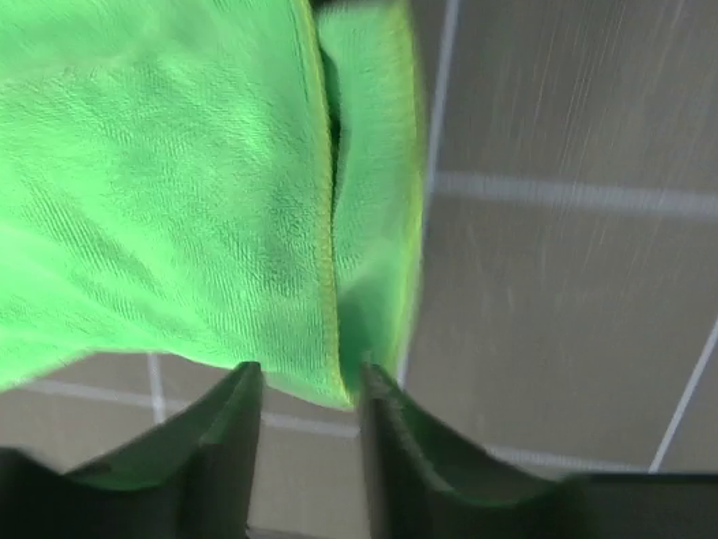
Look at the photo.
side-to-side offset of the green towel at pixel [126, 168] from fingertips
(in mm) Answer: Left by 58 millimetres.
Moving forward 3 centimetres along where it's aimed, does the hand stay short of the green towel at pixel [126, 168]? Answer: Yes.
